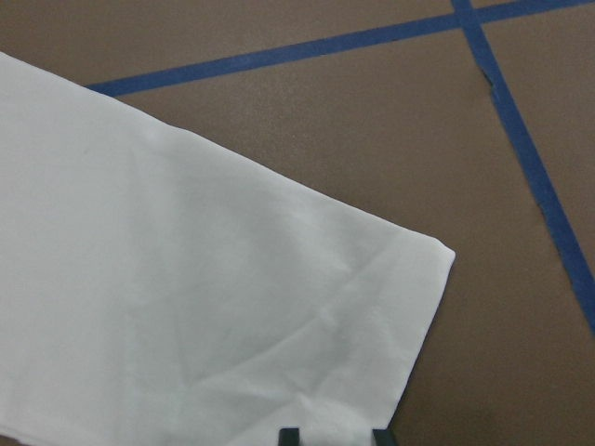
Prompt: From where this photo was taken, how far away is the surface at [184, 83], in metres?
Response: 0.217 m.

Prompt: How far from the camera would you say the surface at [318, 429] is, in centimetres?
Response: 15.9 cm.

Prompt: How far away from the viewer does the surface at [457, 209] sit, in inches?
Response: 7.5 in.

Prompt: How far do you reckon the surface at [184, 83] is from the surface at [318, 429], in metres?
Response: 0.171 m.

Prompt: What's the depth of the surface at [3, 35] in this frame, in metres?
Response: 0.232 m.

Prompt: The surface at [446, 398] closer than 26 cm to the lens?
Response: Yes.

